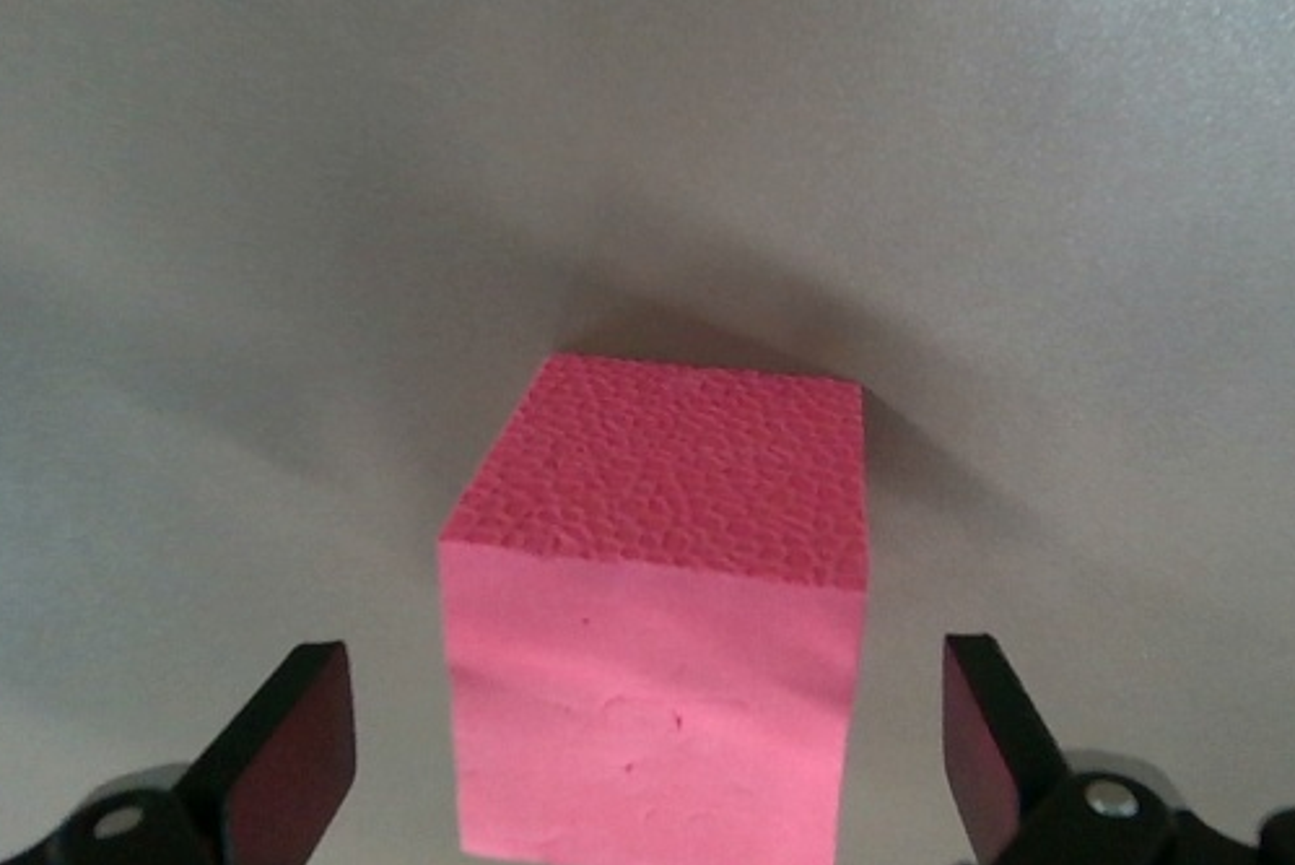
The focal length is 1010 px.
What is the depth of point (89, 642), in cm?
23.2
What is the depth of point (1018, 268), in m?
0.174
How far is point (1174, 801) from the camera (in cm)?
10.6
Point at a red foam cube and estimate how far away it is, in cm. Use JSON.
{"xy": [657, 684], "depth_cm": 14.4}
